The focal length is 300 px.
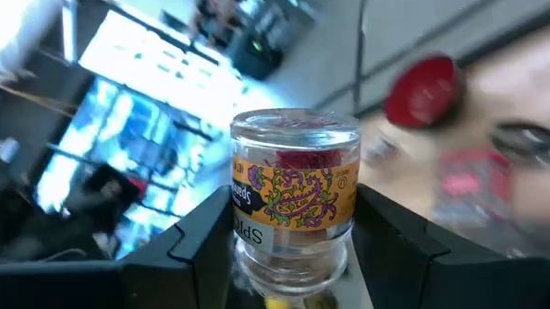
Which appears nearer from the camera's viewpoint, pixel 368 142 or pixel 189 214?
pixel 189 214

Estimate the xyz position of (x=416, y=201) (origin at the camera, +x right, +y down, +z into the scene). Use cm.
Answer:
(20.1, 6.7, 43.2)

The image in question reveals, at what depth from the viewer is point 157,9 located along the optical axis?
3668mm

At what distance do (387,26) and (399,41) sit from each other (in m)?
0.25

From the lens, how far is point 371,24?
2.28 meters

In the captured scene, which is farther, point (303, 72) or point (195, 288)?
point (303, 72)

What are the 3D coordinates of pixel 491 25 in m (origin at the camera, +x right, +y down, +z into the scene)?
(0.997, -0.596, 1.386)

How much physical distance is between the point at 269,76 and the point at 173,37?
1.34m

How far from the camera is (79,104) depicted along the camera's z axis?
12.095ft

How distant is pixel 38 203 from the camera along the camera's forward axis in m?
0.29

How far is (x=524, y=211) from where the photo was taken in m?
0.32

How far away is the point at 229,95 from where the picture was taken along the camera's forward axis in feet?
14.10

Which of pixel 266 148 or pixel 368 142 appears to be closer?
pixel 266 148

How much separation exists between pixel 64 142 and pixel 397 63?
152.68 inches

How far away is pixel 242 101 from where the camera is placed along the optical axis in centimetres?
442.5

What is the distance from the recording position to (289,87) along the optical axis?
3.20 meters

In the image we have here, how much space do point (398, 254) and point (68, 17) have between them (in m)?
4.54

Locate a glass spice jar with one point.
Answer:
(295, 184)
